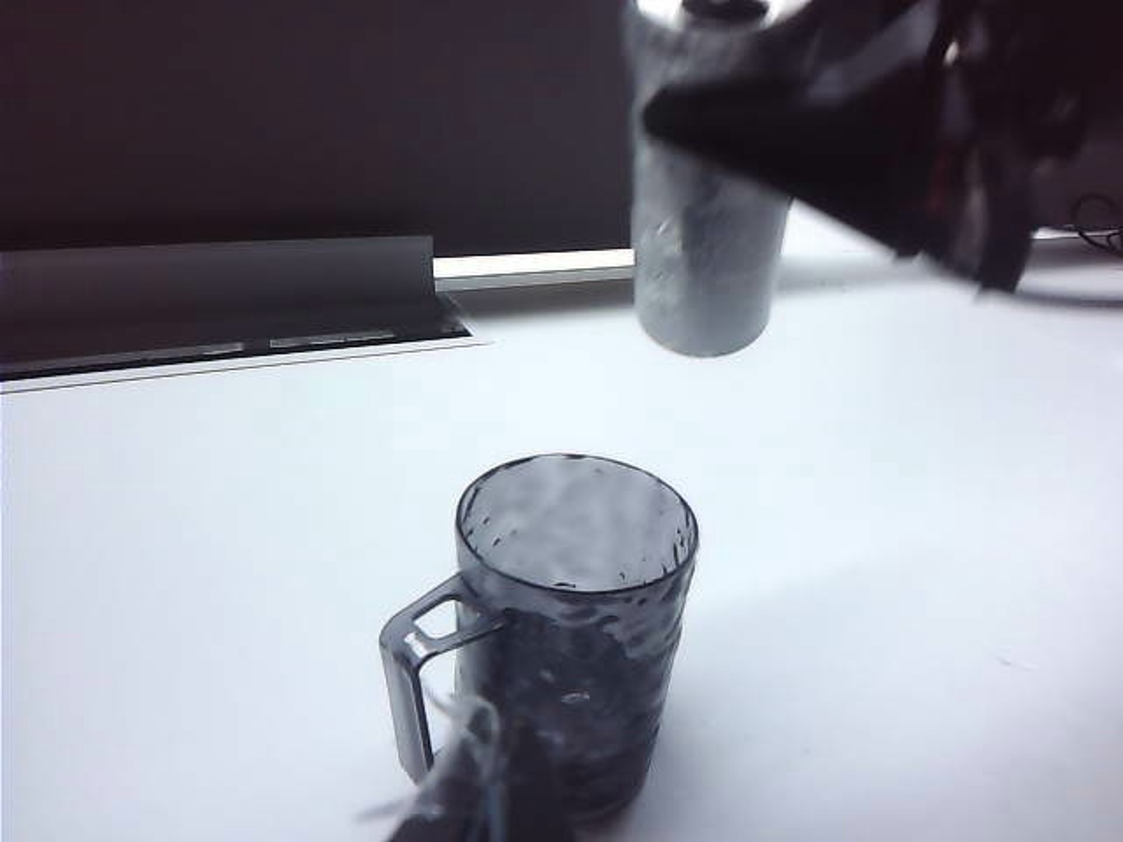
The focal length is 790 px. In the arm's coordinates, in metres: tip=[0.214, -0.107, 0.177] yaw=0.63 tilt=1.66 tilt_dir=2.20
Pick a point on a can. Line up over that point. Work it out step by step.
Can: at (702, 272)
Spot straight below the gripper: below the image
Error right in the image ≈ 0.051 m
Error up in the image ≈ 0.206 m
Image right, in the arm's axes = (cos(yaw), sin(yaw)) = (cos(0.63), sin(0.63)) = (0.808, 0.589)
Image up, in the arm's axes = (-sin(yaw), cos(yaw)) = (-0.589, 0.808)
Move = error right · image right + error up · image up = 0.051 · (0.808, 0.589) + 0.206 · (-0.589, 0.808) = (-0.080, 0.196) m
New position = tip + move = (0.214, -0.107) + (-0.080, 0.196) = (0.134, 0.089) m
Distance to move = √((-0.080)² + 0.196²) = 0.212 m
Lined up already (within 0.02 m)? 0.212 ≥ 0.02, so no
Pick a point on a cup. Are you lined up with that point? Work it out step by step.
Cup: at (576, 614)
Spot straight below the gripper: below the image
Error right in the image ≈ 0.010 m
Error up in the image ≈ 0.108 m
Image right, in the arm's axes = (cos(yaw), sin(yaw)) = (cos(0.63), sin(0.63)) = (0.808, 0.589)
Image up, in the arm's axes = (-sin(yaw), cos(yaw)) = (-0.589, 0.808)
Move = error right · image right + error up · image up = 0.010 · (0.808, 0.589) + 0.108 · (-0.589, 0.808) = (-0.056, 0.093) m
New position = tip + move = (0.214, -0.107) + (-0.056, 0.093) = (0.158, -0.014) m
Distance to move = √((-0.056)² + 0.093²) = 0.109 m
Lined up (within 0.02 m)? 0.109 ≥ 0.02, so no
